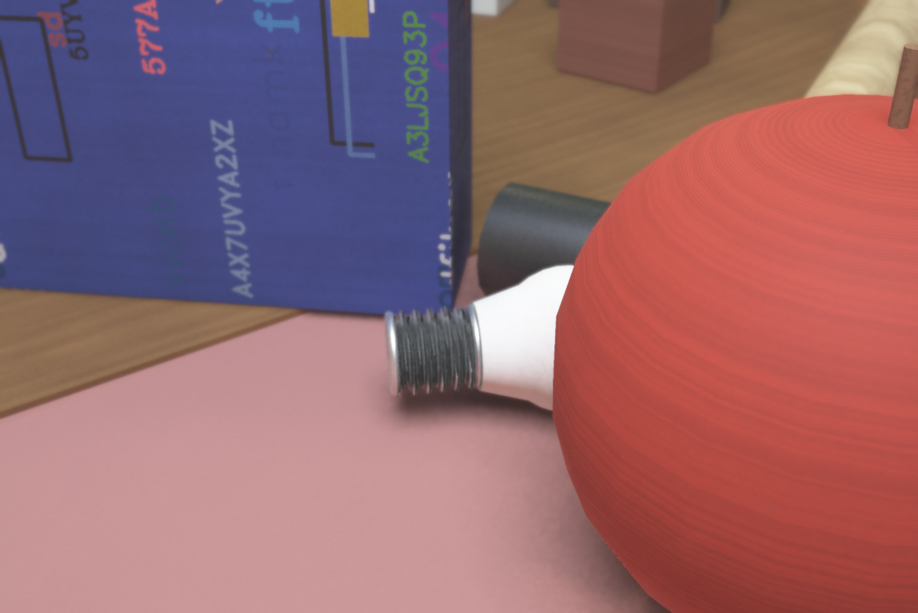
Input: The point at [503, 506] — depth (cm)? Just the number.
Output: 19.2
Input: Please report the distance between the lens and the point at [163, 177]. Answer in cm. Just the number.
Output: 23.3
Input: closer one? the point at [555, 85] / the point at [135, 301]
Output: point at [135, 301]
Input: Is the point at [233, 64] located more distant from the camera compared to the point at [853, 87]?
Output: No.
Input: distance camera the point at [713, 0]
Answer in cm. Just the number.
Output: 37.4
